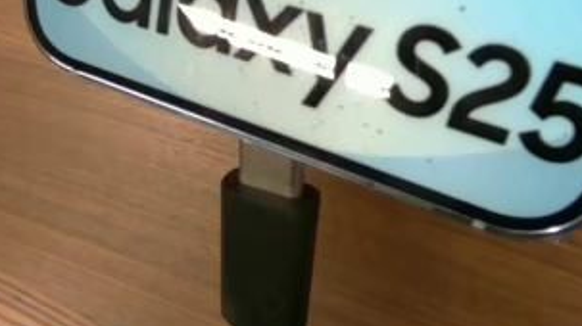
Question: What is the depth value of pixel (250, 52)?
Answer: 2.6 inches

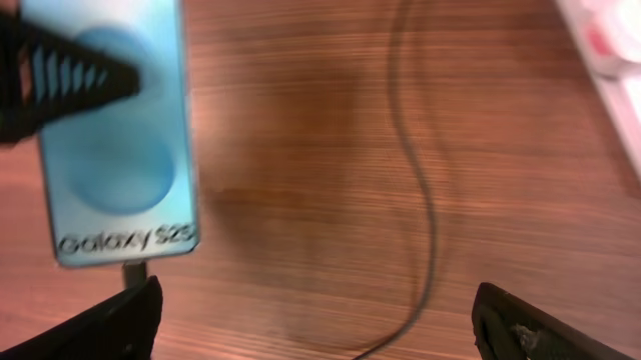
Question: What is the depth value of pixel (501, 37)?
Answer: 10.4 inches

